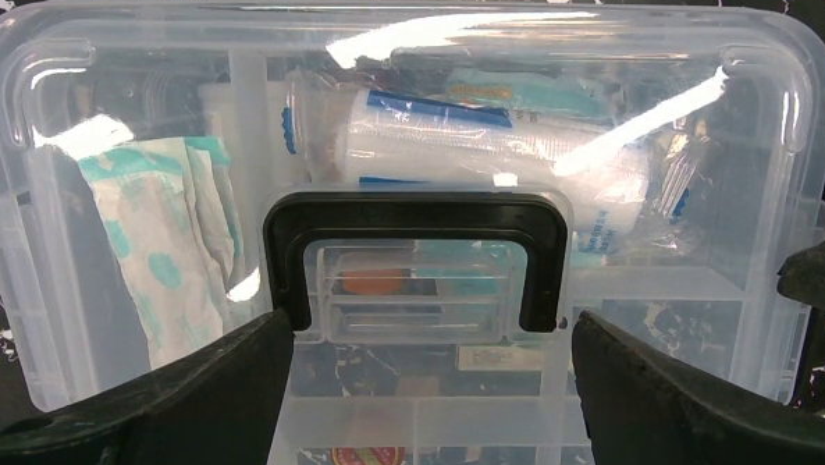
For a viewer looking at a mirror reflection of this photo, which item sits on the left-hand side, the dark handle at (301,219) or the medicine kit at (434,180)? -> the medicine kit
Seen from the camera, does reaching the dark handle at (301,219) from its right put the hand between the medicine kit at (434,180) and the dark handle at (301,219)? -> yes
